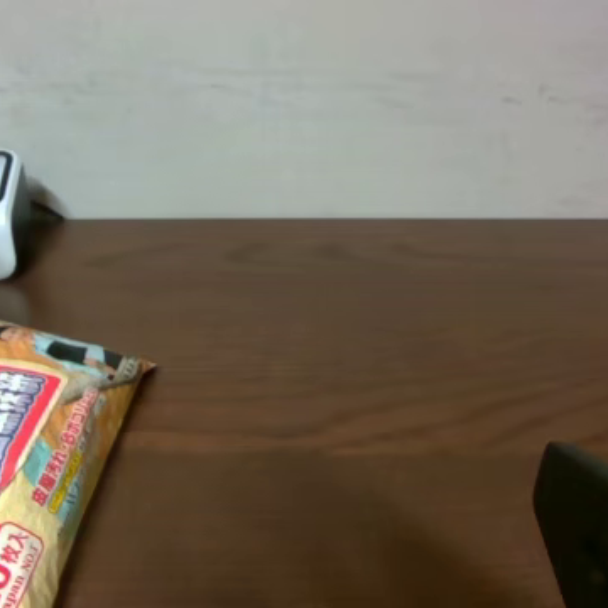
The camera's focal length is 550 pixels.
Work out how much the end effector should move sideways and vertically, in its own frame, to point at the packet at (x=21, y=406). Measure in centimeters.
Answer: 11.3 cm left, 8.9 cm down
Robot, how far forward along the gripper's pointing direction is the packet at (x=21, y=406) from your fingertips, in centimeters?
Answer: about 15.3 cm
